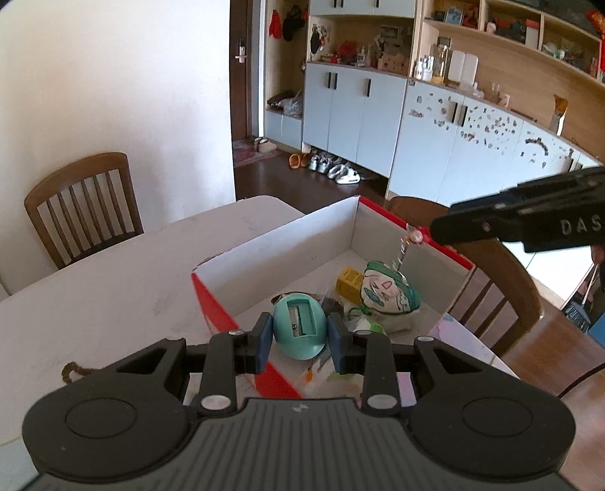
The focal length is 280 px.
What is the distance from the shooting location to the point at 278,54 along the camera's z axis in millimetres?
2508

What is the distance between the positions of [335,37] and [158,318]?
2788mm

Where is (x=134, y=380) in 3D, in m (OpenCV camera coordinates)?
(-0.045, 0.036, 0.063)

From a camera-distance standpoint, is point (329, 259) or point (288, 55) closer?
point (329, 259)

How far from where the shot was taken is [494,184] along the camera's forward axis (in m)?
1.466

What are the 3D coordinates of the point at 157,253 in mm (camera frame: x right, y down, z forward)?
(-261, 3, 477)

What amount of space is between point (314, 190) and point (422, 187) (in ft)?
2.878

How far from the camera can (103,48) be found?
637 millimetres

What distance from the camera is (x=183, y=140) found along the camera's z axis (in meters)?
1.117

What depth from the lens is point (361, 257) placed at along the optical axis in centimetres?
49.1

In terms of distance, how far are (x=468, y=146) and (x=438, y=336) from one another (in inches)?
64.49

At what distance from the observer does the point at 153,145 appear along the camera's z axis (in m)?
1.027

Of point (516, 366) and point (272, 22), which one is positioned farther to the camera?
point (272, 22)

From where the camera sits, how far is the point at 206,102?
1.083 meters

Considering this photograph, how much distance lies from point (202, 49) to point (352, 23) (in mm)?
1792

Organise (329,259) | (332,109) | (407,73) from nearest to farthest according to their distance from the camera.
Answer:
(329,259), (407,73), (332,109)

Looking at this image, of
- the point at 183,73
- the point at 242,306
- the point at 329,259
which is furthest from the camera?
the point at 183,73

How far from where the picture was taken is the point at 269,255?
371 millimetres

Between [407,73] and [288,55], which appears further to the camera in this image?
[288,55]

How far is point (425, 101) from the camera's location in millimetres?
1569

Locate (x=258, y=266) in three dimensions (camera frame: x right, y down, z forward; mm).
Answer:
(-54, 19, 366)

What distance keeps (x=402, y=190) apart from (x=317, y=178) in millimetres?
776

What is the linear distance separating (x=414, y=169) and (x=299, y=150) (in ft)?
4.164
